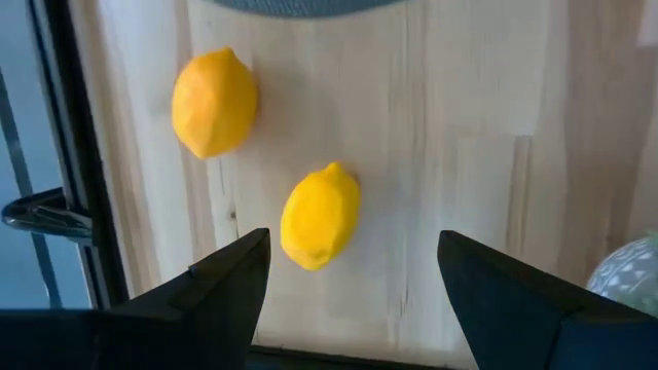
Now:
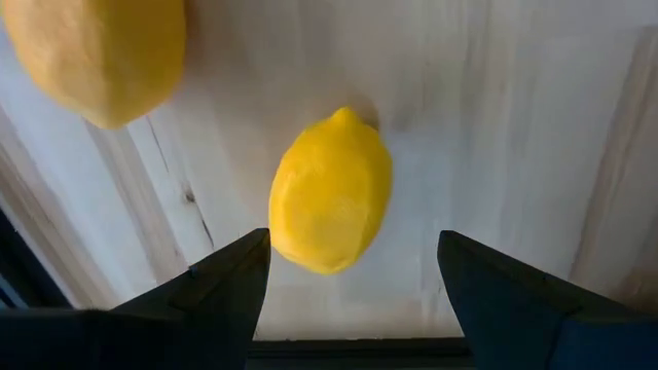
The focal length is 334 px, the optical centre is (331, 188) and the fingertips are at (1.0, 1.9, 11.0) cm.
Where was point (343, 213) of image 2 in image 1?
[324, 222]
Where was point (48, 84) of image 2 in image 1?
[183, 131]
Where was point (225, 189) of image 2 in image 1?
[257, 212]
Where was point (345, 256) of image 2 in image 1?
[323, 253]
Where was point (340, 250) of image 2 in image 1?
[321, 247]
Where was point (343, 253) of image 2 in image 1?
[322, 250]
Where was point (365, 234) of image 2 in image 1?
[337, 239]
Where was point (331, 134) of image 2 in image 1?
[324, 175]
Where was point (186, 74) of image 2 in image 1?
[250, 135]
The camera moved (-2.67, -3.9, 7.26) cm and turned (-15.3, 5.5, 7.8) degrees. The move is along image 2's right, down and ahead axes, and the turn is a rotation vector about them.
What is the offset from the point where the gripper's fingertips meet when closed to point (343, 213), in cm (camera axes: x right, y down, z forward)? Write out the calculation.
Same point in image 1: (324, 222)
Lens distortion: small
Without the rotation = (324, 222) rotated by (15.3, -5.5, -7.8) degrees = (290, 135)
Disparity in y = 135 - 213 = -78 px
Pixels from centre = 135 - 188 = -53 px
Depth = (focal length × move down - pixels from centre × move ahead) / disparity = (334 × (-3.9) - (-53) × 7.26) / (-78) = (-1302.6 - (-384.78)) / (-78) = -917.82 / (-78) = 11.8 cm
Right of the camera = (x - centre x) × depth / focal length = (343 - 331) × 11.8 / 334 = 0.4 cm
Down from the camera = (y - centre y) × depth / focal length = (213 - 188) × 11.8 / 334 = 0.9 cm
From the fingertips = (right, down, depth) - fingertips = (0.4, 0.9, 11.8) - (1.0, 1.9, 11.0) = (-0.6, -1.0, 0.8) cm
Between the fingers? maybe
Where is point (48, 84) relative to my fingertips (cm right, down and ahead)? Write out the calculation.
Same point in image 1: (183, 131)
Lens distortion: small
Without the rotation = (183, 131) rotated by (15.3, -5.5, -7.8) degrees = (115, 54)
Disparity in x = 115 - 48 = 67 px
Pixels from centre = 115 - 331 = -216 px
Depth = (focal length × move right - pixels from centre × move ahead) / disparity = (334 × (-2.67) - (-216) × 7.26) / 67 = (-891.78 - (-1568.16)) / 67 = 676.38 / 67 = 10.1 cm
Right of the camera ≈ -8.7 cm
Down from the camera ≈ -3.2 cm
From the fingertips = (right, down, depth) - fingertips = (-8.7, -3.2, 10.1) - (1.0, 1.9, 11.0) = (-9.7, -5.1, -0.9) cm
Between the fingers? no
